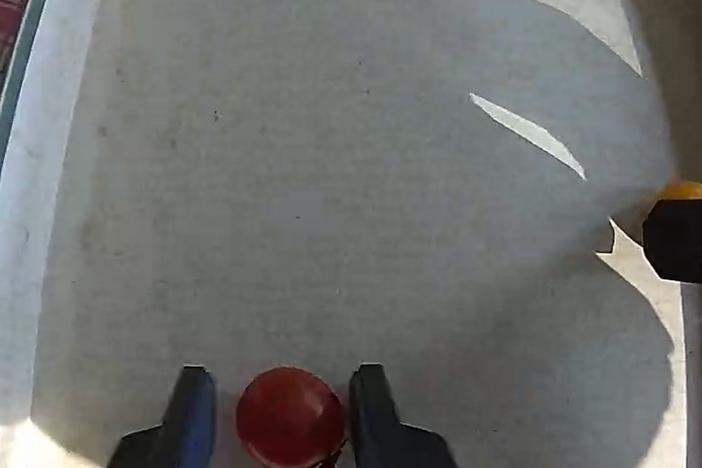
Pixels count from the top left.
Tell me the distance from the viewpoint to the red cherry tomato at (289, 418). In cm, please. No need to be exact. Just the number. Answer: 11
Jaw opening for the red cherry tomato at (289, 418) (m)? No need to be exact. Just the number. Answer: 0.02
